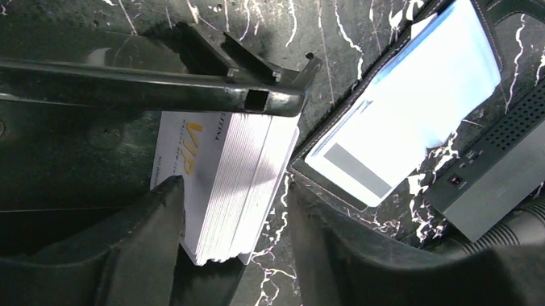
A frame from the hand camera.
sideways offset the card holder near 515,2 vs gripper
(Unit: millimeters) It comes to 179 millimeters right.
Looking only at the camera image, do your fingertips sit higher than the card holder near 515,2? No.
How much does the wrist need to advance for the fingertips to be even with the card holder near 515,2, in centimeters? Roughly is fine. Approx. 13 centimeters.
